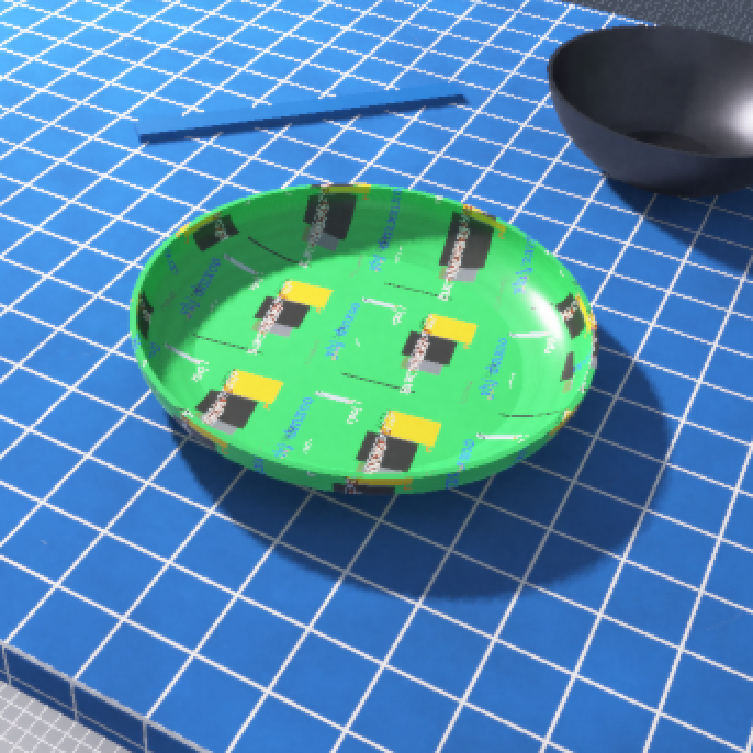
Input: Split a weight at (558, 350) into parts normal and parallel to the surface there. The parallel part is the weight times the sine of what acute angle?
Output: ~33°
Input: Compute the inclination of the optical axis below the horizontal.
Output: ~41°
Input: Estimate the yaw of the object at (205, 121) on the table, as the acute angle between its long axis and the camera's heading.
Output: ~65°
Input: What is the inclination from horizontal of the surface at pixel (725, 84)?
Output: ~56°
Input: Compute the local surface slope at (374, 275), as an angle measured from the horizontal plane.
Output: ~0°
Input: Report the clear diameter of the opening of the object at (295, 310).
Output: ~230 mm
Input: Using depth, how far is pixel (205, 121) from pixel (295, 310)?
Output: ~207 mm
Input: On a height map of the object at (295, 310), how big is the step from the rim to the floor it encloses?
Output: ~29 mm
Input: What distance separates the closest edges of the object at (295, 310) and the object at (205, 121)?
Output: ~126 mm
